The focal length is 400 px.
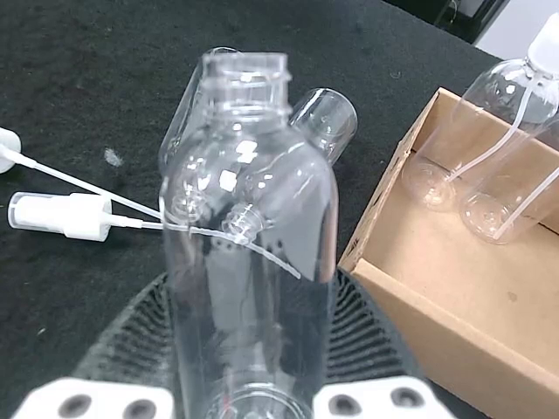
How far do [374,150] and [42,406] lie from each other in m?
0.32

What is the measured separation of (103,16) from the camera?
34.0 centimetres

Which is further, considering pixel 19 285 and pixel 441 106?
pixel 441 106

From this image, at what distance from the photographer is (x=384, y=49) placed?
0.42 metres

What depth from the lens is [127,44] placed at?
327 millimetres

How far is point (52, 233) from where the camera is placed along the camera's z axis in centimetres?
23.4

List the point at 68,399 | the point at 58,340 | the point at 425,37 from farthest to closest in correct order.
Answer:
1. the point at 425,37
2. the point at 58,340
3. the point at 68,399

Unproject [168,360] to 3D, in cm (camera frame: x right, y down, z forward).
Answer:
(-2.4, 3.6, 9.1)

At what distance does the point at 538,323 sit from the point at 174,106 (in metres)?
0.31

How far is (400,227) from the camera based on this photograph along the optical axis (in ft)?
1.00

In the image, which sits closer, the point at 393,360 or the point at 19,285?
the point at 393,360

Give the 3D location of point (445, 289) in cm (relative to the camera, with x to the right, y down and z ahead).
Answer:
(12.1, 6.0, 28.2)

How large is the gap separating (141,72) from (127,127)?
57 millimetres

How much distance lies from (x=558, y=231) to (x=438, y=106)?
0.14m

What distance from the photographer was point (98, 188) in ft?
0.85

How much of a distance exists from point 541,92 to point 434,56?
0.688ft

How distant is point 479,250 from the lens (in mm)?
308

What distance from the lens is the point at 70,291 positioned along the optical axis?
0.22m

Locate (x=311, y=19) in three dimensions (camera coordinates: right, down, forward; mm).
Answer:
(39, -197, 423)

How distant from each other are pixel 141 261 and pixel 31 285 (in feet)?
0.19

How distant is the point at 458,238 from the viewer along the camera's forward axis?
0.31 metres

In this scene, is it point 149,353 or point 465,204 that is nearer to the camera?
point 149,353

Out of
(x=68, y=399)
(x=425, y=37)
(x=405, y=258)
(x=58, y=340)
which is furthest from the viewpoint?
(x=425, y=37)
